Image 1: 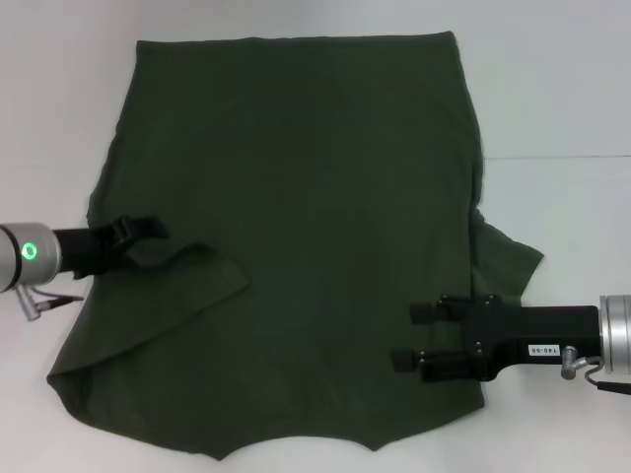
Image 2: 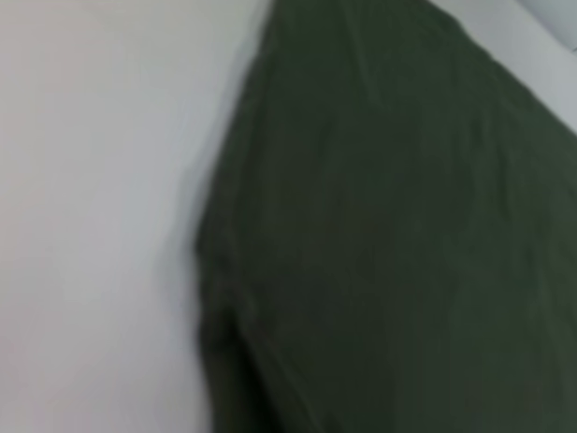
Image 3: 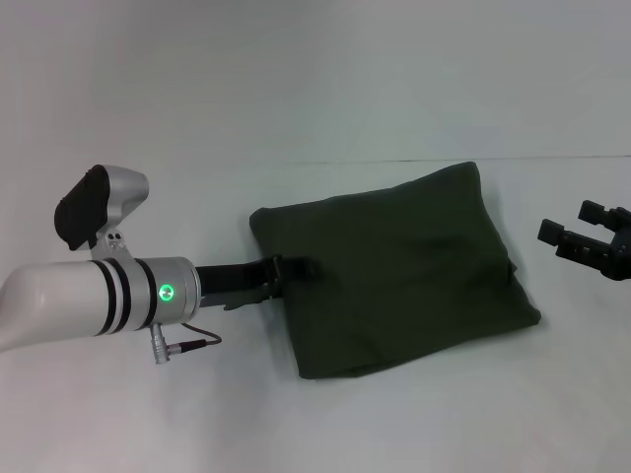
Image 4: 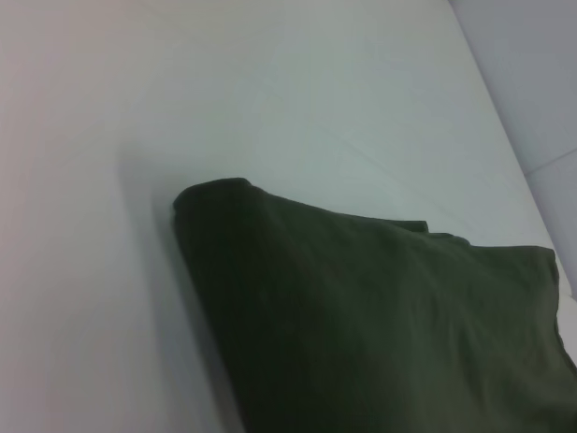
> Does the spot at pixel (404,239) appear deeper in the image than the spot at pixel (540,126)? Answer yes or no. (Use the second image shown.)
No.
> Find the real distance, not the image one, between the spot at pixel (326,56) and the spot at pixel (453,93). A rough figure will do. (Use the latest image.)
approx 34 centimetres
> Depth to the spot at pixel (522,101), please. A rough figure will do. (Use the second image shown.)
Approximately 58 centimetres.
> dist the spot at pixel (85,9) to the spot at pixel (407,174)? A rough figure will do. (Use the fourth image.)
Around 29 centimetres.
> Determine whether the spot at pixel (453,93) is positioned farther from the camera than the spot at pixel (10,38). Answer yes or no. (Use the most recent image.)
Yes.
